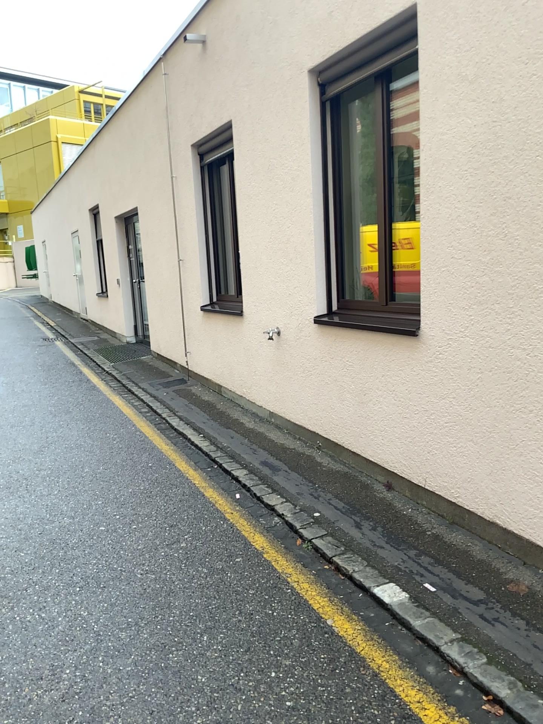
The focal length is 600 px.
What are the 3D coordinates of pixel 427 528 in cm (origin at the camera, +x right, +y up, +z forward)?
(85, -95, 326)

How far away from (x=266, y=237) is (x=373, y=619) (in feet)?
10.6

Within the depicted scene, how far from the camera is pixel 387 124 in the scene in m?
3.69

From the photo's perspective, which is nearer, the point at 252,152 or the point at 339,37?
the point at 339,37

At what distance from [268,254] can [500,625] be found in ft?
10.9

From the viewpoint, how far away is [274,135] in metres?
4.63

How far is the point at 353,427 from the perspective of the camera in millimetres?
4141

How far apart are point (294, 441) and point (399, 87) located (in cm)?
264

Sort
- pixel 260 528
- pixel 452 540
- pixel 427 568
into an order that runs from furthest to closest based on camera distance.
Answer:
pixel 260 528, pixel 452 540, pixel 427 568

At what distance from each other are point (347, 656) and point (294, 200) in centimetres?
320

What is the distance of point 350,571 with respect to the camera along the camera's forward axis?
2.95 m

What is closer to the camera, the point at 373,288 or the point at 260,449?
the point at 373,288

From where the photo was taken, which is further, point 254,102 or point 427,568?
point 254,102

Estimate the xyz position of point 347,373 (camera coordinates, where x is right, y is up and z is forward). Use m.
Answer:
(0.53, -0.13, 4.13)

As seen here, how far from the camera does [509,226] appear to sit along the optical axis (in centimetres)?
271

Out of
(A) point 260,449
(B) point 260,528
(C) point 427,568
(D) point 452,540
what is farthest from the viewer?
(A) point 260,449

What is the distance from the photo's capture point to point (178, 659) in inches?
92.1

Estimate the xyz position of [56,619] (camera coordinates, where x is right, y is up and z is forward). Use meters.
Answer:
(-0.92, -1.15, 2.60)

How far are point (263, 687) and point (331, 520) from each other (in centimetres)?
137

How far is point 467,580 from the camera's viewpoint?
277cm

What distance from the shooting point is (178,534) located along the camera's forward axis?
3398mm

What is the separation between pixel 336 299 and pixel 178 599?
7.78 ft

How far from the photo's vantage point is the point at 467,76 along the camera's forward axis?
287 cm
